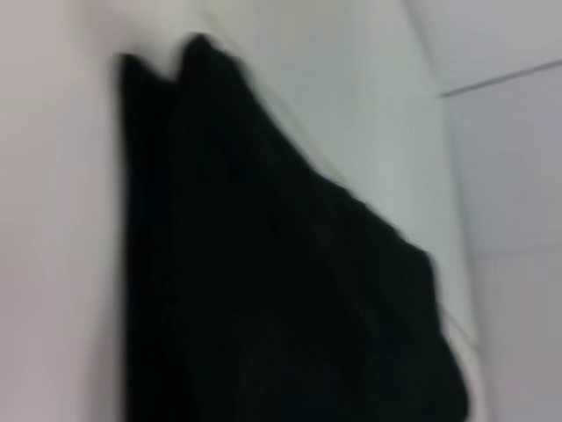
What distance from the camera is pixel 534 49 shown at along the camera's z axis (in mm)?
1049

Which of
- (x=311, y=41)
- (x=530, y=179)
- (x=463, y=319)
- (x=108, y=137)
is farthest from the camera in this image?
(x=530, y=179)

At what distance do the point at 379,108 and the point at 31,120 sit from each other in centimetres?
53.6

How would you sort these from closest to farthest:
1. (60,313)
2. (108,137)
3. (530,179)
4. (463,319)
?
(60,313)
(108,137)
(463,319)
(530,179)

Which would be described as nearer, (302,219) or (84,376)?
(84,376)

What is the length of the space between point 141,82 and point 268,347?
0.16 metres

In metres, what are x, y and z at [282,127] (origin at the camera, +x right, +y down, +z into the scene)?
(0.006, -0.066, 0.410)

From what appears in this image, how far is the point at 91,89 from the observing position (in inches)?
9.52

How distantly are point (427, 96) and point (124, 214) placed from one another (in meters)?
0.87

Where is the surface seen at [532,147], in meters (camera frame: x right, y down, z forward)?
(0.493, -0.128, 1.035)

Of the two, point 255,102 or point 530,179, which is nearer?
point 255,102

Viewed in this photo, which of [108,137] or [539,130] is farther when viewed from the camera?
[539,130]

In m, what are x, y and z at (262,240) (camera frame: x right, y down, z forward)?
(-0.007, 0.016, 0.328)

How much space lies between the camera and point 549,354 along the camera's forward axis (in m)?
0.88

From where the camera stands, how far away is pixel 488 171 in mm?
1065

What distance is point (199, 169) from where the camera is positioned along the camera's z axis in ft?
0.94

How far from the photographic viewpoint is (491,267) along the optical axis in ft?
3.23

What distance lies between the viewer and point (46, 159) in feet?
0.69

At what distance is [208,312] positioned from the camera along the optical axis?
26.4 centimetres

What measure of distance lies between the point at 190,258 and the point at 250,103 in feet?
0.45

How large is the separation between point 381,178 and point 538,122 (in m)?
0.59

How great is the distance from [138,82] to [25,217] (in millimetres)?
97

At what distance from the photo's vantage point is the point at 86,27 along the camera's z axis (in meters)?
0.25
